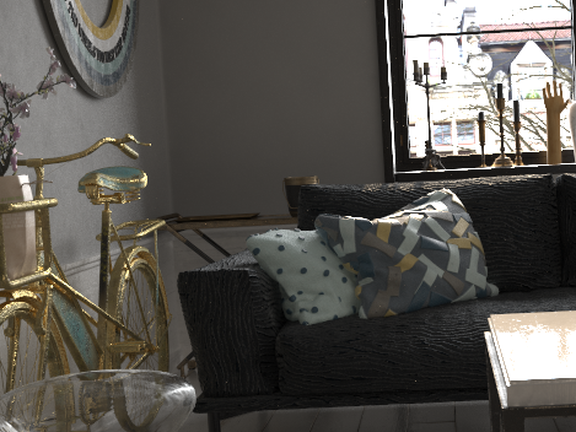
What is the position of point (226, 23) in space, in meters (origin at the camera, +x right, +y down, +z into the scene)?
(-0.26, -0.82, 4.72)

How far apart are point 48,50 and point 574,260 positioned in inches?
70.6

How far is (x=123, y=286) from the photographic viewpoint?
3.35 m

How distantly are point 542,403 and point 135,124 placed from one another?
9.50ft

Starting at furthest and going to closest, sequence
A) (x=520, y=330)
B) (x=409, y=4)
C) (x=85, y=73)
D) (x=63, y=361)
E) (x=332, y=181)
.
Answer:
(x=409, y=4)
(x=332, y=181)
(x=85, y=73)
(x=63, y=361)
(x=520, y=330)

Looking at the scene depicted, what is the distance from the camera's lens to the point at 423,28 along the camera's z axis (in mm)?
35024

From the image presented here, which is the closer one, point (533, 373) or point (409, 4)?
point (533, 373)

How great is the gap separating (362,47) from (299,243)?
1626 mm

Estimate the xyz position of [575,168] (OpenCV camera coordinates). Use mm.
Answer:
(1226, -203, 4552)

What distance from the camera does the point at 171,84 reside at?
4773 millimetres

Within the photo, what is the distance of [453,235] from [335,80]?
59.3 inches

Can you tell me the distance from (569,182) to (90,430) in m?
1.95

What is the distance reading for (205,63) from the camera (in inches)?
187

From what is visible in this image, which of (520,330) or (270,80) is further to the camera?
(270,80)

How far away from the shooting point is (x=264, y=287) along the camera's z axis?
3.18 metres

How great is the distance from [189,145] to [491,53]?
1228 inches

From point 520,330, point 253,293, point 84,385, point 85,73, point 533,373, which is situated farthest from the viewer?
point 85,73

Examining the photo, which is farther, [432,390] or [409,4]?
[409,4]

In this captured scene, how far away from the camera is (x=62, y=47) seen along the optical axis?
3491mm

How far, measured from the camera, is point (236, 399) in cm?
309

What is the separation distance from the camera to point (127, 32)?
164 inches

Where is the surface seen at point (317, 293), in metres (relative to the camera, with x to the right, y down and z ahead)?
(0.09, 0.23, 3.21)

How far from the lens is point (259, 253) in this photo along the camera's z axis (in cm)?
322
